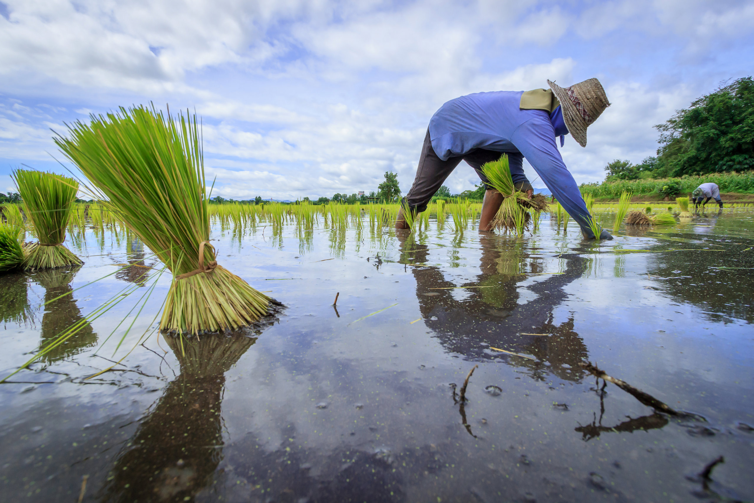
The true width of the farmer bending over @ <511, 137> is 0.9m.
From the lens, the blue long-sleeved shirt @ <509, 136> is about 1.7m away.
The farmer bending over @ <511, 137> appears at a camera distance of 1.7m.
